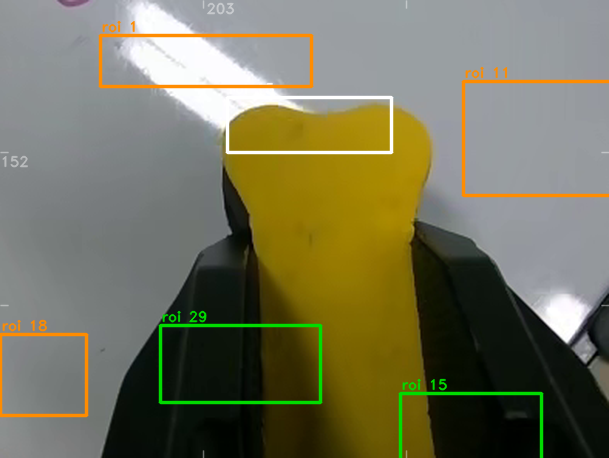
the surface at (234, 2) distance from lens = 6 inches
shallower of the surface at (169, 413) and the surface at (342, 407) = The surface at (169, 413)
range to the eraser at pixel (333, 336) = 4 inches
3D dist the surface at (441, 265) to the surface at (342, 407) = 1 inch
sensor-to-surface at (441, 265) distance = 3 inches
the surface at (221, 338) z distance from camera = 3 inches
